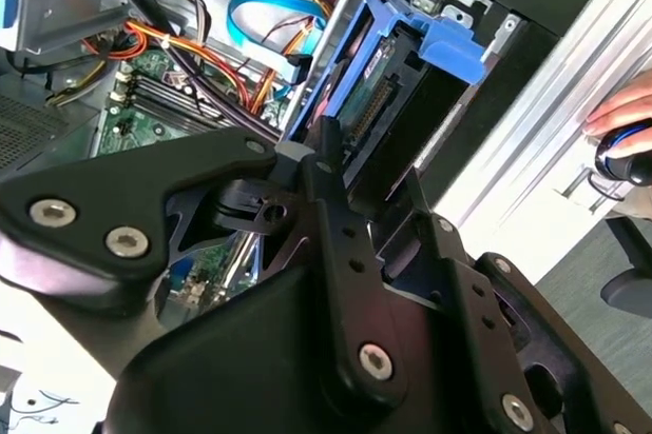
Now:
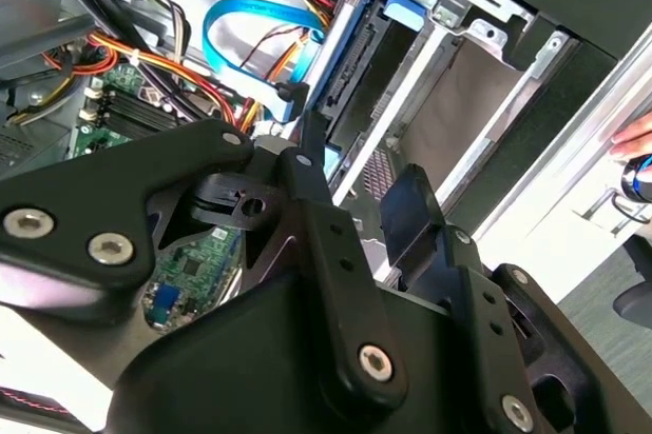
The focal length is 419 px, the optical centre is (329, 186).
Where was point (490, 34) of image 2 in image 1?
[459, 17]
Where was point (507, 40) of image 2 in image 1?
[473, 22]
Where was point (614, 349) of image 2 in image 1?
[613, 345]
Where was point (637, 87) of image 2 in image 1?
[607, 75]
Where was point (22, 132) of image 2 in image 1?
[59, 112]
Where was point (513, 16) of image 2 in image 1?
[475, 2]
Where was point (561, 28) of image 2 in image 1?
[514, 12]
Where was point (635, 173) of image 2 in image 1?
[606, 151]
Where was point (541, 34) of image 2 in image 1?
[498, 16]
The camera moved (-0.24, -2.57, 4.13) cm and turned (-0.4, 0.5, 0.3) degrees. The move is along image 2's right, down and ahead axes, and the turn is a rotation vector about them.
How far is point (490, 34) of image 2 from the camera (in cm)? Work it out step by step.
In image 1: (459, 17)
Lens distortion: small
With the camera's turn undone = (459, 17) rotated by (0.4, -0.5, -0.3) degrees = (454, 13)
Disparity in x = 454 − 490 = -36 px
Pixels from centre = 454 − 329 = 125 px
Depth = (focal length × move right − pixels from centre × move ahead) / disparity = (419 × (-0.24) − 125 × 4.13) / (-36) = (-100.56 − 516.25) / (-36) = -616.81 / (-36) = 17.1 cm
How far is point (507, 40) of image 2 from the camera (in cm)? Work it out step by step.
In image 1: (473, 22)
Lens distortion: small
With the camera's turn undone = (473, 22) rotated by (0.4, -0.5, -0.3) degrees = (468, 18)
Disparity in x = 468 − 507 = -39 px
Pixels from centre = 468 − 329 = 139 px
Depth = (focal length × move right − pixels from centre × move ahead) / disparity = (419 × (-0.24) − 139 × 4.13) / (-39) = (-100.56 − 574.07) / (-39) = -674.63 / (-39) = 17.3 cm
